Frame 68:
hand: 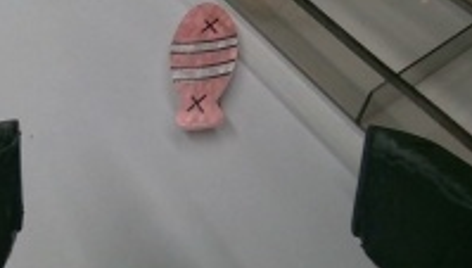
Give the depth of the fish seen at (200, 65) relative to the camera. The fish seen at (200, 65) sits about 175mm away.
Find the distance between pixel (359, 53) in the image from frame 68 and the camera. It's about 150mm away.
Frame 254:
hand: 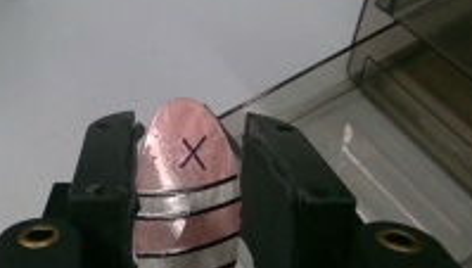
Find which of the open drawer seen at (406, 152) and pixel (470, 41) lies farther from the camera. The open drawer seen at (406, 152) lies farther out.
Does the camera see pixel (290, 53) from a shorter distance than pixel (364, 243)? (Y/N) N.
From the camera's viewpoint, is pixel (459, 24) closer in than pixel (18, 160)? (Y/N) Y.
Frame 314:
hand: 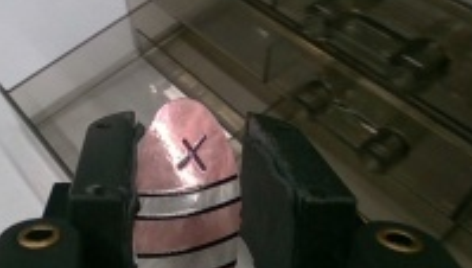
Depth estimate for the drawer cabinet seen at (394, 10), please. 130mm from the camera.
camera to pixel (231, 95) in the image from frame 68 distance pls Roughly 175mm from the viewpoint.
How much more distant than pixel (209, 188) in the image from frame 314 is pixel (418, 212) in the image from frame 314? Pixel (418, 212) in the image from frame 314 sits 101mm further back.
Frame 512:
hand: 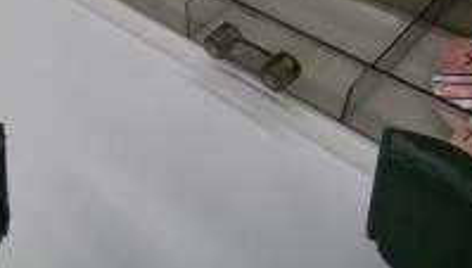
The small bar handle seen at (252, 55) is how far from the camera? 186mm from the camera.
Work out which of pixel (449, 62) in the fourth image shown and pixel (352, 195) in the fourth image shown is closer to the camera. pixel (352, 195) in the fourth image shown
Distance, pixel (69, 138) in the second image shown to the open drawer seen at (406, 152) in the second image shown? That's roughly 127mm.
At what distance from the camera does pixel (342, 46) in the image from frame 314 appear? 147mm or so.
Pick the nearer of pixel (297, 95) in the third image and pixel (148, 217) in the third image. Pixel (148, 217) in the third image is closest.
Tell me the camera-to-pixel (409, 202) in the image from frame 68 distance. Looks like 86mm.
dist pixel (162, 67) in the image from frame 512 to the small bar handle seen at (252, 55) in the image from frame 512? Close to 39mm.
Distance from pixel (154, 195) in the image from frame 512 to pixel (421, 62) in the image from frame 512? Looks like 113mm.
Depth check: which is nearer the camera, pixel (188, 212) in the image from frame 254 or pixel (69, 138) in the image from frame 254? Looks like pixel (188, 212) in the image from frame 254.
